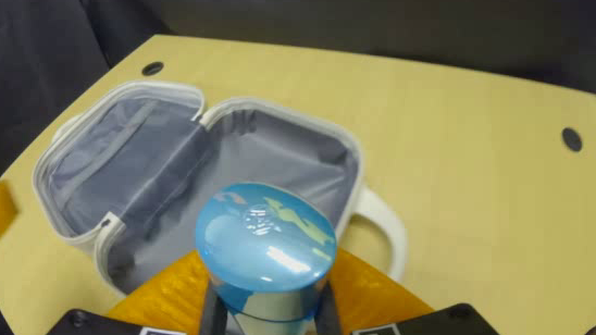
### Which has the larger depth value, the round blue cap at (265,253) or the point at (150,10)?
the point at (150,10)

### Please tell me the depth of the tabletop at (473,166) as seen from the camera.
16.2 inches

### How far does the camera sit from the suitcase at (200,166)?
17.2 inches

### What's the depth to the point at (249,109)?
17.7 inches

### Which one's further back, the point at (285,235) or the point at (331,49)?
the point at (331,49)

